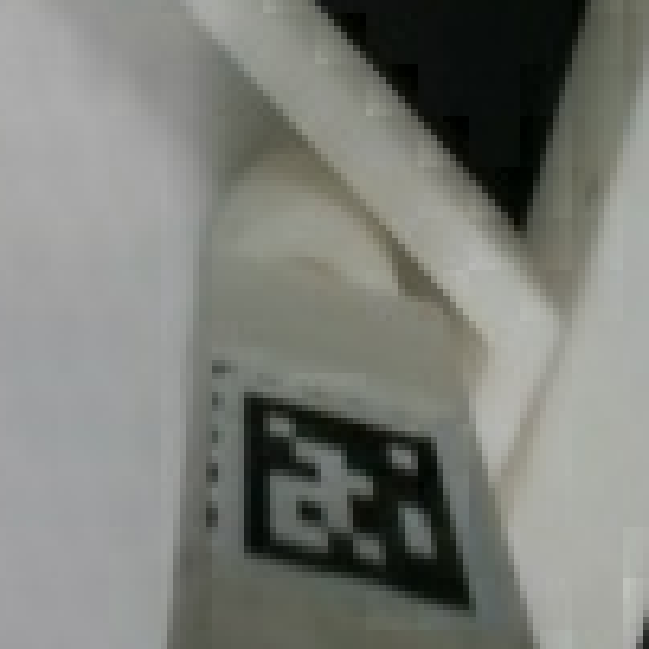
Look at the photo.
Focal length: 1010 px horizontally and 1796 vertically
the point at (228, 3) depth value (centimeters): 14
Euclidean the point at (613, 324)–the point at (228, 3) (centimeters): 6
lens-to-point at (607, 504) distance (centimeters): 15
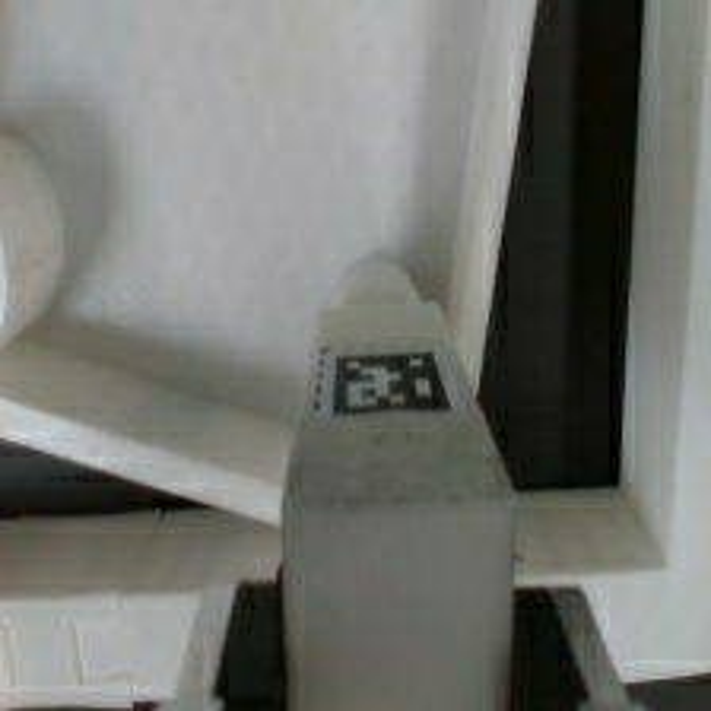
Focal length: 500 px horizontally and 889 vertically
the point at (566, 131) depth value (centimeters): 14
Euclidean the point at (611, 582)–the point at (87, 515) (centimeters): 16
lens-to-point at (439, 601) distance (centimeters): 7
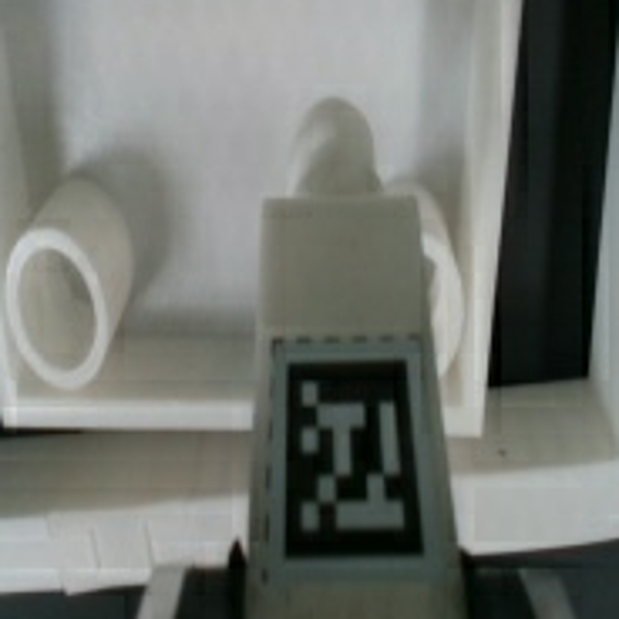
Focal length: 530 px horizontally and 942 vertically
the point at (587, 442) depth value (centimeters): 18
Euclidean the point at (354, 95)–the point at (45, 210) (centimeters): 11
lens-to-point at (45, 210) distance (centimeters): 18
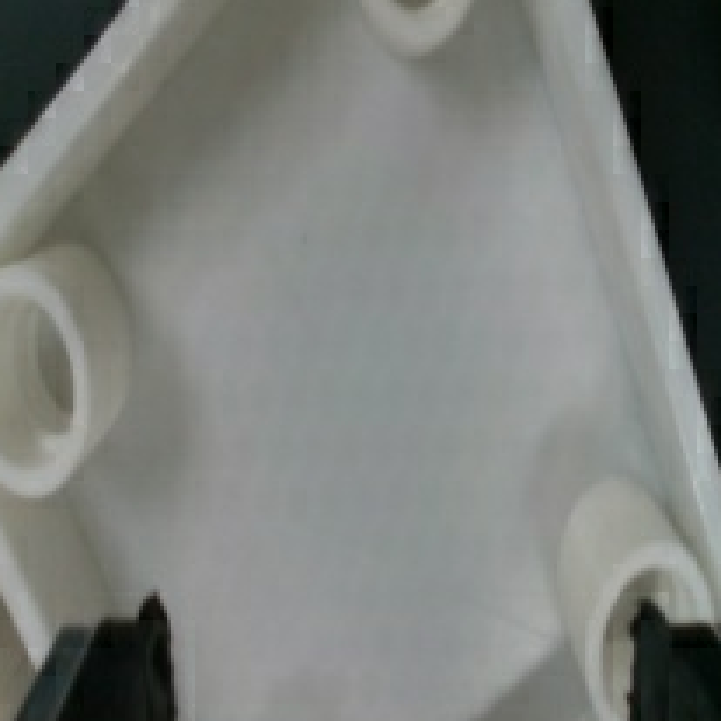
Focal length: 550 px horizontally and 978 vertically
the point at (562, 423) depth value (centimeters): 16
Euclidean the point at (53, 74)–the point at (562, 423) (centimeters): 16
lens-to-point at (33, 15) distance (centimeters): 15
